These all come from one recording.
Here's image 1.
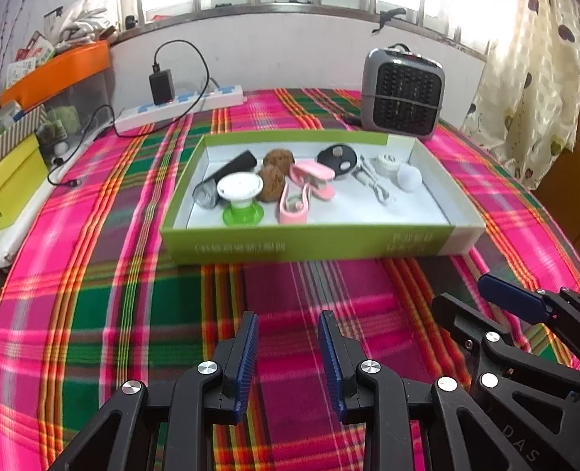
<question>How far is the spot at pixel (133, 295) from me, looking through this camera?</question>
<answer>Approximately 0.154 metres.</answer>
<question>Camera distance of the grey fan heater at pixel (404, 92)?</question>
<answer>Approximately 0.277 metres.</answer>
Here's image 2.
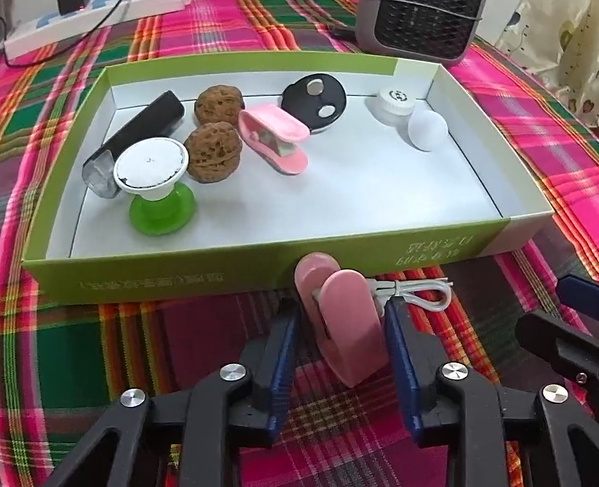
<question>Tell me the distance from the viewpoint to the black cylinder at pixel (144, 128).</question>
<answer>Approximately 0.154 metres.</answer>
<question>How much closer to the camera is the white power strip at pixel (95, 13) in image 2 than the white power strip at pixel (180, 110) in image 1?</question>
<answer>0.120 metres.</answer>
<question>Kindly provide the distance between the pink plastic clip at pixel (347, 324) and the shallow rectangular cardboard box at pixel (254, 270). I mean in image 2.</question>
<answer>Approximately 0.039 metres.</answer>
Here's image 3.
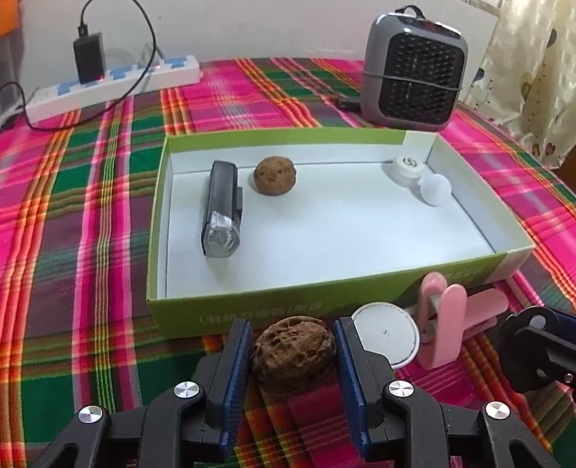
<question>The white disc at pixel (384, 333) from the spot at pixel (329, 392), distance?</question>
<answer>Approximately 0.041 metres.</answer>
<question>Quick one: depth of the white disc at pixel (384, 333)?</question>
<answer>Approximately 0.133 metres.</answer>
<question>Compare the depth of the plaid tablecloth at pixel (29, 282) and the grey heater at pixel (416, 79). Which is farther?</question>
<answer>The grey heater.</answer>
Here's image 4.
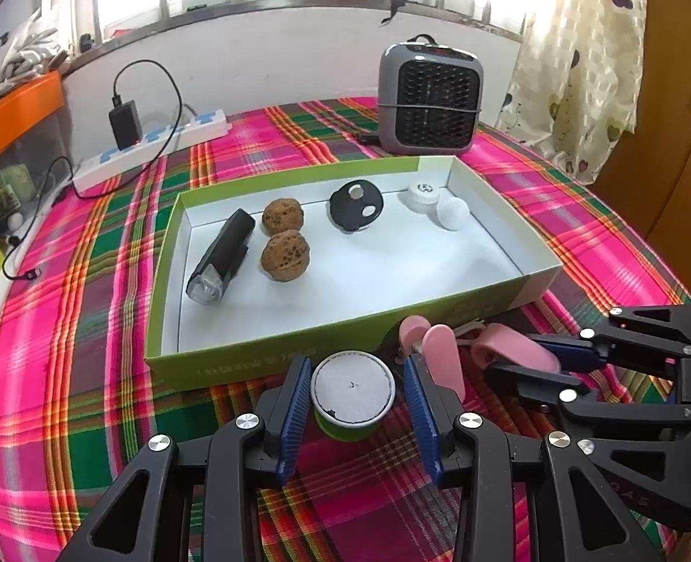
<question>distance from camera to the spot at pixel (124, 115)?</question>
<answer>Approximately 0.290 metres.</answer>
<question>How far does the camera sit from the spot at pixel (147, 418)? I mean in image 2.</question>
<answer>Approximately 0.068 metres.</answer>
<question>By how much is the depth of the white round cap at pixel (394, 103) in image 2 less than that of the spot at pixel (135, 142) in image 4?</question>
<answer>0.130 metres.</answer>
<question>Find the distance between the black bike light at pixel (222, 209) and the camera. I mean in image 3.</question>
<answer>Approximately 0.182 metres.</answer>
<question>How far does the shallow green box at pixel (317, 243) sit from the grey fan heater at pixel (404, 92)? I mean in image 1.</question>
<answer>Approximately 0.265 metres.</answer>
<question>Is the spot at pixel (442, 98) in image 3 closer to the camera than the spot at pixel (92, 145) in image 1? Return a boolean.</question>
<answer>True</answer>
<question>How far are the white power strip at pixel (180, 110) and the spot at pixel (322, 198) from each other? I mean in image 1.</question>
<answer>Approximately 0.350 metres.</answer>
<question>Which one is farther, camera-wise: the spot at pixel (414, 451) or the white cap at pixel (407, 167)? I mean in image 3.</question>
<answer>The white cap at pixel (407, 167).</answer>
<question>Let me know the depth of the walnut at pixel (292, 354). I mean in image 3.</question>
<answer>Approximately 0.098 metres.</answer>
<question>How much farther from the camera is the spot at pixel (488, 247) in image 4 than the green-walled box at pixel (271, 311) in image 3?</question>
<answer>0.067 metres.</answer>
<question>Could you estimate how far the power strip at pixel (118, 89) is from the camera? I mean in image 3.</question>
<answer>Approximately 0.354 metres.</answer>
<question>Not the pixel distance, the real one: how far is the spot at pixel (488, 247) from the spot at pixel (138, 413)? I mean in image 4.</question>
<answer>Approximately 0.262 metres.</answer>
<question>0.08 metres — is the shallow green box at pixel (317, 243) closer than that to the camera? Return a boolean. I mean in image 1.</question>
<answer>False</answer>
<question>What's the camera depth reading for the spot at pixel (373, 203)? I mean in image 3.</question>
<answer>Approximately 0.242 metres.</answer>
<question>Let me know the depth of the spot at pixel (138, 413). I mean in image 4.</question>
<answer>Approximately 0.127 metres.</answer>
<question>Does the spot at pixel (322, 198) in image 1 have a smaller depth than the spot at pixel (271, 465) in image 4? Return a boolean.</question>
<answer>False</answer>
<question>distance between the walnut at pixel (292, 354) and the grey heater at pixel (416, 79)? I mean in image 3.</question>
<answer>Approximately 0.314 metres.</answer>
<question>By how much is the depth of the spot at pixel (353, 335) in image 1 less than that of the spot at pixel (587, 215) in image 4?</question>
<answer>0.129 metres.</answer>
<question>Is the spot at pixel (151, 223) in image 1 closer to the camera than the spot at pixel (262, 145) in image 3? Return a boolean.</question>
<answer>True</answer>
